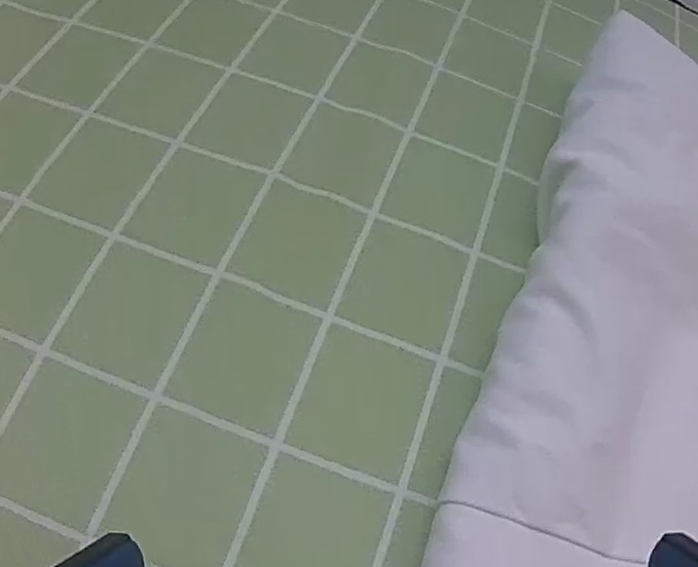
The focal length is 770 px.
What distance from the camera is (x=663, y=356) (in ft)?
0.73

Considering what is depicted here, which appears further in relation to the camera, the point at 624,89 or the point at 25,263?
the point at 624,89

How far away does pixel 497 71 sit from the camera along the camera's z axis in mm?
321

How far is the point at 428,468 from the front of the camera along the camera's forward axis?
21.0 centimetres

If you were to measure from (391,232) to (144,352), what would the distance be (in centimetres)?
9.3

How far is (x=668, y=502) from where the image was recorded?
20.1cm

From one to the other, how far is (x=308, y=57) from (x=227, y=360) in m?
0.14

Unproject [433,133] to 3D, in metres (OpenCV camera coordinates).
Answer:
(0.032, -0.059, 0.290)

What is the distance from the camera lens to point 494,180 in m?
0.28

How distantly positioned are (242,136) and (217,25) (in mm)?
69

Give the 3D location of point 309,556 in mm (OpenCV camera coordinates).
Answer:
(-11, 71, 189)

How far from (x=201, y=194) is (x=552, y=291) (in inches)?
4.69

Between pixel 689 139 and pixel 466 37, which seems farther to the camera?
pixel 466 37

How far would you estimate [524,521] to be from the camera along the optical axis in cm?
19.8

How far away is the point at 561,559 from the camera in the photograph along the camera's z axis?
0.20 metres

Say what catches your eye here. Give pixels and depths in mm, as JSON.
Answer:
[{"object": "green checked sheet", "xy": [39, 189], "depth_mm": 243}]

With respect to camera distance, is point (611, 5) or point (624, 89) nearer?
point (624, 89)

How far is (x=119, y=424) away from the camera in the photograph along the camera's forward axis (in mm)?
201
